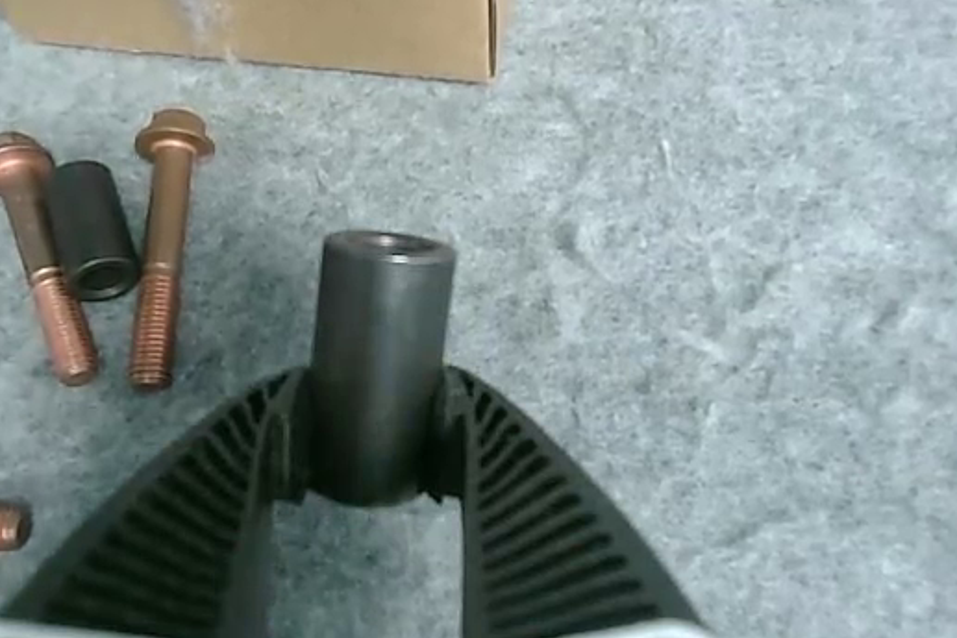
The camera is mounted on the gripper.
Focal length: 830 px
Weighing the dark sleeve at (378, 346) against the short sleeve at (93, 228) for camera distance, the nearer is the dark sleeve.
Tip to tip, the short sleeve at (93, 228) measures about 3.8cm.
